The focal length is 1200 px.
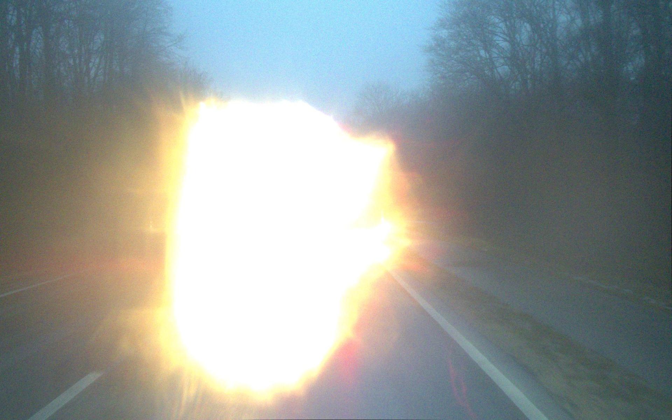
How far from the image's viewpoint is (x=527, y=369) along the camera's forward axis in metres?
11.3

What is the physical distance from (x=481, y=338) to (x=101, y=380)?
415 centimetres

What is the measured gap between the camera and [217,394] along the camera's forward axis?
9174mm

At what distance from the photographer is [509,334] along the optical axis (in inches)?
550

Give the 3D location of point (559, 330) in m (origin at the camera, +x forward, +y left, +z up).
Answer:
(14.31, -2.69, -1.47)

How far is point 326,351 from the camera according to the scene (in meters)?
23.9

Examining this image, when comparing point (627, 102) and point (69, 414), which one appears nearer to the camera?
point (69, 414)

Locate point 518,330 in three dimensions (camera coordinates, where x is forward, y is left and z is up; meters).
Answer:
(14.26, -2.19, -1.47)

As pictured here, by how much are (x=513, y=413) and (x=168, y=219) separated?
3580cm

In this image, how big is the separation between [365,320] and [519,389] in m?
14.5

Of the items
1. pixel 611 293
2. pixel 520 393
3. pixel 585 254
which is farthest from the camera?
pixel 585 254

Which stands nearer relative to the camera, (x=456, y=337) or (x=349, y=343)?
(x=456, y=337)

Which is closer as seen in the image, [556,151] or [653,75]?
[653,75]

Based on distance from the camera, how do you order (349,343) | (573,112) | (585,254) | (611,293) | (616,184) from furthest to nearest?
(573,112), (616,184), (585,254), (349,343), (611,293)

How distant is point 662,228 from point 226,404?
2853 cm

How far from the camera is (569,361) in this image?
1174 centimetres

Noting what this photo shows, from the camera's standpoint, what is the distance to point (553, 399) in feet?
31.6

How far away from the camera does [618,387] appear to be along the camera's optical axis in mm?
9985

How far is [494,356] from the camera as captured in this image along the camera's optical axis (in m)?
11.1

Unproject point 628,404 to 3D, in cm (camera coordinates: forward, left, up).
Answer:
(929, -228, -153)

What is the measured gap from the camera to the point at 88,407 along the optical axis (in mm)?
8652

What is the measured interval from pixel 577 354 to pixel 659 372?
1.39 metres

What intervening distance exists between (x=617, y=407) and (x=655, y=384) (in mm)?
1401
